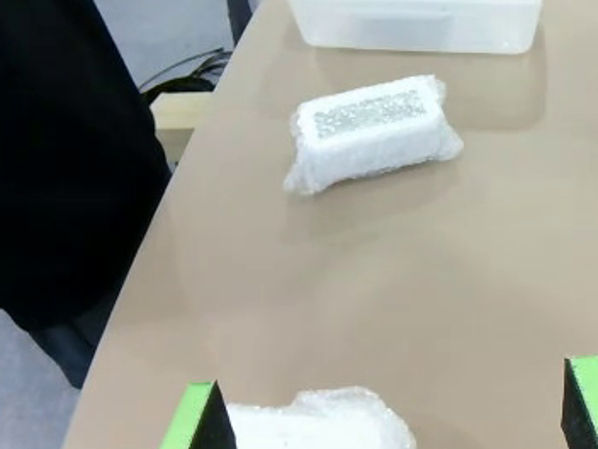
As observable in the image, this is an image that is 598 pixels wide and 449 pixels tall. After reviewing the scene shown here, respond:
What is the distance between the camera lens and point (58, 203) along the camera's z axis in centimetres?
64.6

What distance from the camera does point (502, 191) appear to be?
578 millimetres

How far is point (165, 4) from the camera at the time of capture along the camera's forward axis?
8.916 ft

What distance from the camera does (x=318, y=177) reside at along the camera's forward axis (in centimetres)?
59.7

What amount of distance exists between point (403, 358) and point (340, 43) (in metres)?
0.428

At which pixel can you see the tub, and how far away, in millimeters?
(413,17), 678 millimeters

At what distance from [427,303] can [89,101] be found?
40.9 centimetres

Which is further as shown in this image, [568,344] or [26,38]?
[26,38]

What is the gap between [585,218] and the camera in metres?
0.537

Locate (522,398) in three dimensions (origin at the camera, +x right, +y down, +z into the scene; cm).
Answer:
(17.2, 13.8, 44.9)

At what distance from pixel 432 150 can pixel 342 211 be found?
0.355ft

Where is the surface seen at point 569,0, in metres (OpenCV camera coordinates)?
(0.363, -0.308, 0.747)

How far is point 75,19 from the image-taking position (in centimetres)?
62.0

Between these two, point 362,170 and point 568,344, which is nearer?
point 568,344

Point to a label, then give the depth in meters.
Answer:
(366,111), 0.602 meters

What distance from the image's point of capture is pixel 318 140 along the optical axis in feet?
1.930

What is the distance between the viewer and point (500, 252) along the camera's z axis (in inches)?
21.07

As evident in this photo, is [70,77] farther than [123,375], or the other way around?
[70,77]

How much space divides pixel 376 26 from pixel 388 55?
43mm
